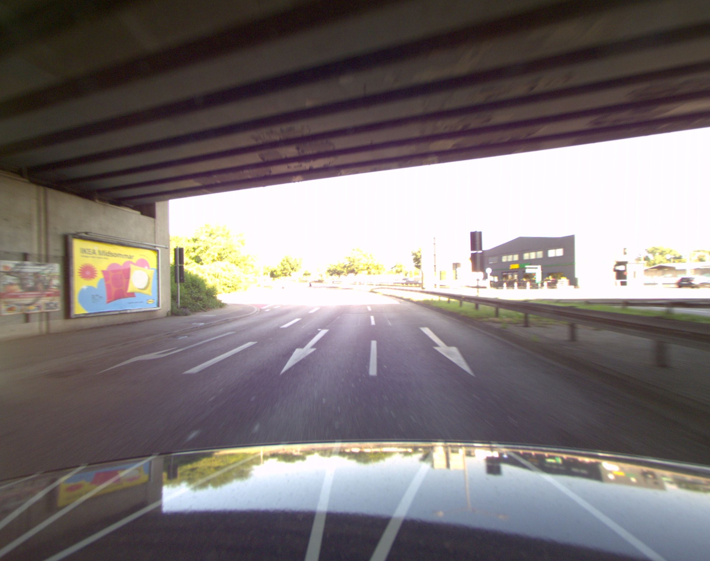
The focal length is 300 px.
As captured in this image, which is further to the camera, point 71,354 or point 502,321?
point 502,321

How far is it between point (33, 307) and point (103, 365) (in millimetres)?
4067

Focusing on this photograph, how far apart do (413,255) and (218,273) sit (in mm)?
35860

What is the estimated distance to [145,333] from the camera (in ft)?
32.4

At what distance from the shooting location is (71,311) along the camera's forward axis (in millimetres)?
9258

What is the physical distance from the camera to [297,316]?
1568 cm

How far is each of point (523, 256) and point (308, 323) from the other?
4790cm

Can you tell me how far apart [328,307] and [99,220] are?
1388 centimetres

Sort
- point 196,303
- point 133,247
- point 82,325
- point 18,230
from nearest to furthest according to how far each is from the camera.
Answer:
point 18,230
point 82,325
point 133,247
point 196,303

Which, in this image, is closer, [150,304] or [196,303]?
[150,304]

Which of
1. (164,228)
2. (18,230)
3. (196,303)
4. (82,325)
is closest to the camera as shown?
(18,230)

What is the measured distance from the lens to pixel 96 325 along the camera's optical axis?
10.2 meters

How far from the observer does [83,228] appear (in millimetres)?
9904

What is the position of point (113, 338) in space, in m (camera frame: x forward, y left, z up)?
(8.89, 7.46, -1.80)

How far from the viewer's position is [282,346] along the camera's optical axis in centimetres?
817

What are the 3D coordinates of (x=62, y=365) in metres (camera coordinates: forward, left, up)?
(6.12, 6.27, -1.81)

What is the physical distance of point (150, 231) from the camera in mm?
12816

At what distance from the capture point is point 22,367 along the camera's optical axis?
5.79 meters

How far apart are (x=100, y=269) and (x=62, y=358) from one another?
498 centimetres

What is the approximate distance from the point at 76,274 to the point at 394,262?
64.4 metres

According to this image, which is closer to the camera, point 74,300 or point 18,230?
point 18,230

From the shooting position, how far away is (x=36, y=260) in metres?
8.49

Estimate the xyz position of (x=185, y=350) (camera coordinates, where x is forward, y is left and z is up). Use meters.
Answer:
(8.10, 4.70, -1.94)
